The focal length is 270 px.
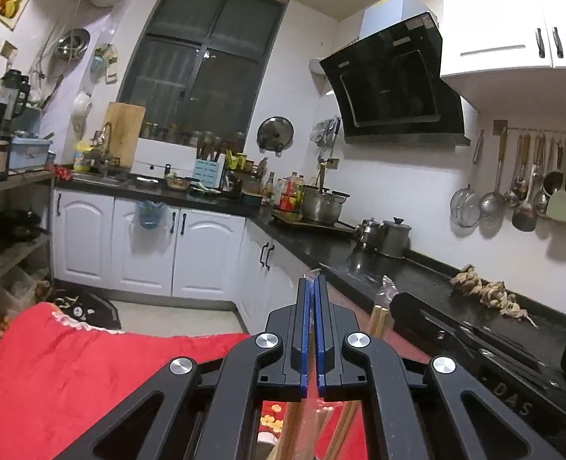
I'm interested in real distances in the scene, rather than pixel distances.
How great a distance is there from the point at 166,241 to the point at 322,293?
1602mm

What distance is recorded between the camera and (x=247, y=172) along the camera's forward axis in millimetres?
2095

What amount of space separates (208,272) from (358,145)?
1275mm

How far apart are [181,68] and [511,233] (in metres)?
2.493

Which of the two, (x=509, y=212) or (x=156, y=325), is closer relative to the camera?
(x=509, y=212)

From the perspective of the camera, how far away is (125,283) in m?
1.508

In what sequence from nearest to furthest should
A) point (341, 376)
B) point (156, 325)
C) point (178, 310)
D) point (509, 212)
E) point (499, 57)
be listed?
point (341, 376), point (499, 57), point (509, 212), point (156, 325), point (178, 310)

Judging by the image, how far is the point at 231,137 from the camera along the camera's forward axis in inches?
83.57

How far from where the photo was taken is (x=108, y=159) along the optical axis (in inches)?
64.16

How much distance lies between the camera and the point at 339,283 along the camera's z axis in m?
0.751

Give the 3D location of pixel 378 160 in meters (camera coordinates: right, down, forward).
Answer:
(0.552, -0.404, 1.490)

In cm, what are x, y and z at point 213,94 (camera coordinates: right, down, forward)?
(-60.2, -112.1, 203.4)

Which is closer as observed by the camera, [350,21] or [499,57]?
[499,57]

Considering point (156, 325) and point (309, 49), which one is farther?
point (309, 49)

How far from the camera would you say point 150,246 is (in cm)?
150.7

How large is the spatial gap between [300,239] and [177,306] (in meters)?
1.047

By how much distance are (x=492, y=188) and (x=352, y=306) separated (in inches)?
28.93

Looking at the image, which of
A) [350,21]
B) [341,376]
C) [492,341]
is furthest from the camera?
[350,21]

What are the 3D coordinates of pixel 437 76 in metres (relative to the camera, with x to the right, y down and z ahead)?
(0.626, -0.634, 0.861)

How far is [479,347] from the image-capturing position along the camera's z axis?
90 mm

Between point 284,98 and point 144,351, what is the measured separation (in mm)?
2168

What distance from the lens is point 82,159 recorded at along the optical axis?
1.567 meters

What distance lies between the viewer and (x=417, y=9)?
3.030ft
